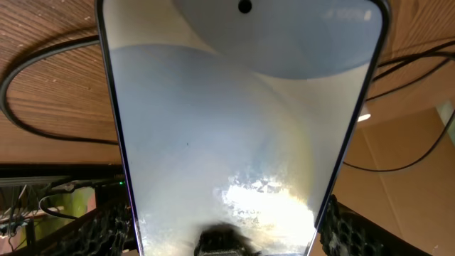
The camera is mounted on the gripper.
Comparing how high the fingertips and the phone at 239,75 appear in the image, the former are lower.
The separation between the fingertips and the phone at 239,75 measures 0.058 m.
